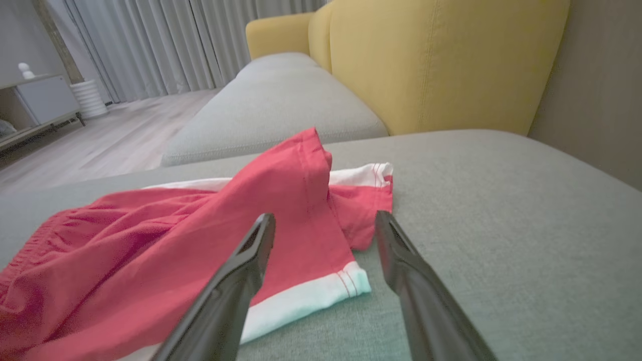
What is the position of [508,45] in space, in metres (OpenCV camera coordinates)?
(0.351, -0.292, 0.448)

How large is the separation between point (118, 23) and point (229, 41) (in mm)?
1283

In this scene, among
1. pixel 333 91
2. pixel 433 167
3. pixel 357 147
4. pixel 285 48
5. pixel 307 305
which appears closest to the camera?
pixel 307 305

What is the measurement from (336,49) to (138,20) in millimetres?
3068

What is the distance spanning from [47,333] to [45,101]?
116.56 inches

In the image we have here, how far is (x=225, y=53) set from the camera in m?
3.125

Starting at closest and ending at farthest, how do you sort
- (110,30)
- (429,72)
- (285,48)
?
1. (429,72)
2. (285,48)
3. (110,30)

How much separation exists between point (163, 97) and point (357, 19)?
3.207m

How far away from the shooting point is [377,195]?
0.782ft

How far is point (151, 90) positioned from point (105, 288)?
402.1 centimetres

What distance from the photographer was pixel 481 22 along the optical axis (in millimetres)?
424

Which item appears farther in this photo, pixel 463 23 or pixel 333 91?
pixel 333 91

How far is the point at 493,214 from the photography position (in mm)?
224

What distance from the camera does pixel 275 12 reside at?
9.721 feet

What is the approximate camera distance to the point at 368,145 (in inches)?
14.99

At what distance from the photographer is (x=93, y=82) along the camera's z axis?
8.310 ft

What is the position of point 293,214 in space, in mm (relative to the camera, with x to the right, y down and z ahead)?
(-21, 10, 181)

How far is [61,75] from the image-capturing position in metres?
2.120

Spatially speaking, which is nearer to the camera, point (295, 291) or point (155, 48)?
point (295, 291)

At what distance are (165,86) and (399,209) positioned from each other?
3973mm

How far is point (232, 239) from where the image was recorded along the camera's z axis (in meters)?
0.170

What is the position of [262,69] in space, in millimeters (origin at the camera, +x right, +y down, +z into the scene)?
(-346, -769, 1437)

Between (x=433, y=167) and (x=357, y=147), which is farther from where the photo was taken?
(x=357, y=147)
